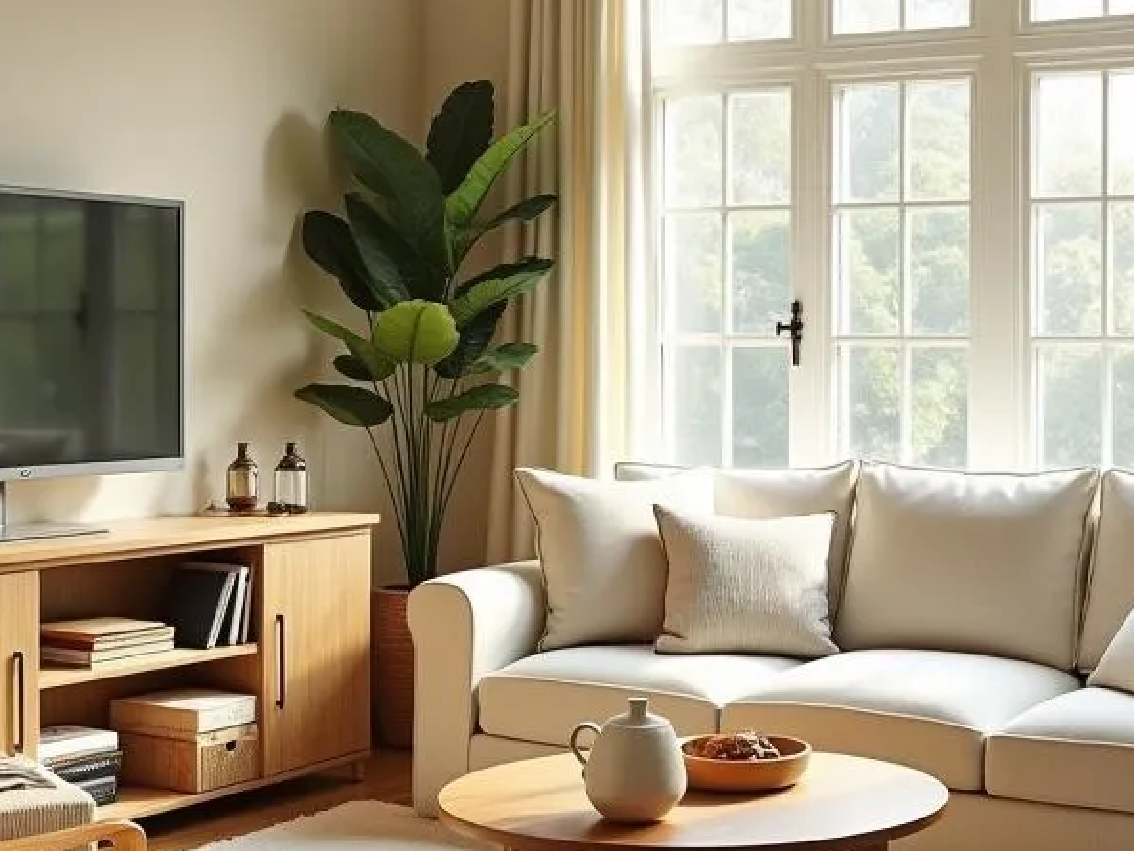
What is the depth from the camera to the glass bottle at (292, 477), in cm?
537.9
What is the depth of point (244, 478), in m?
5.29
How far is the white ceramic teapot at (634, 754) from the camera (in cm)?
338.7
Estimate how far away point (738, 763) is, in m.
3.63
